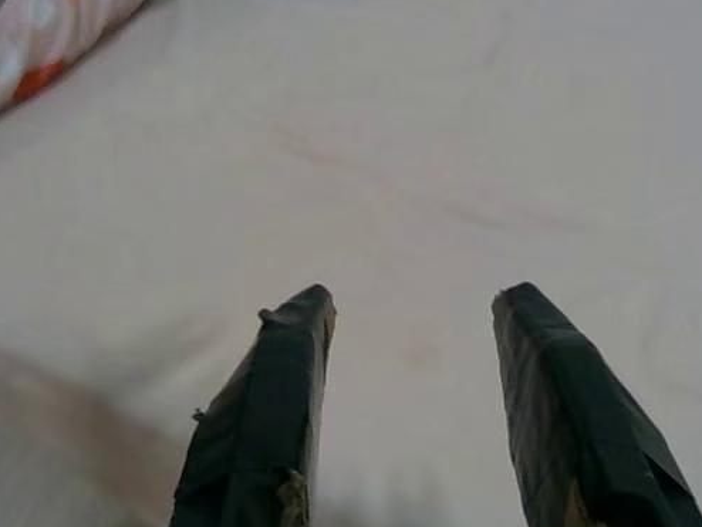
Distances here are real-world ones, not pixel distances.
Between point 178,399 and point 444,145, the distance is 13.1 in.
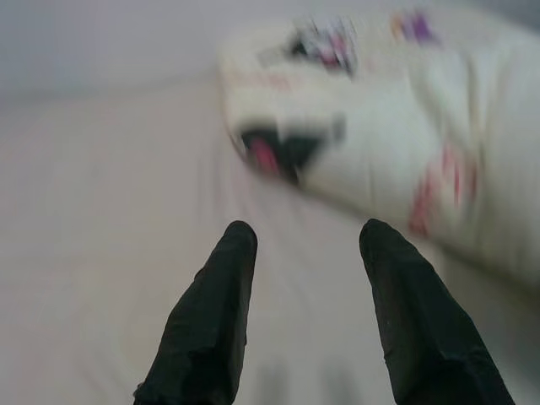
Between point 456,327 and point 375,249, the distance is 1.2 in.
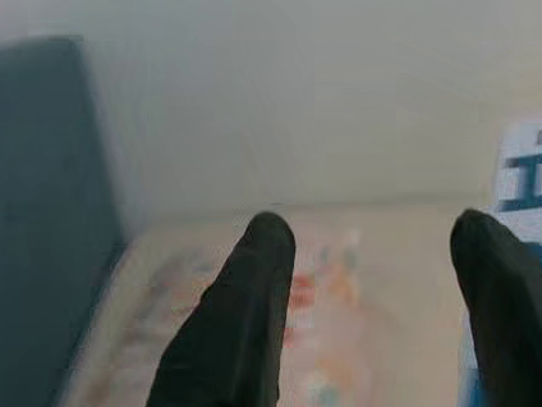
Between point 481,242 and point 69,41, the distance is 39.0 in.
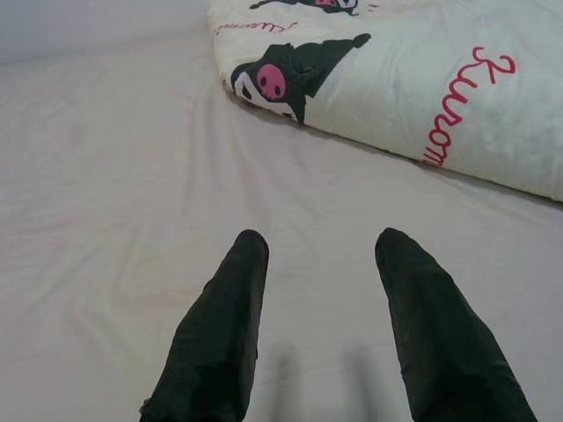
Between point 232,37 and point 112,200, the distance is 13.0 in.
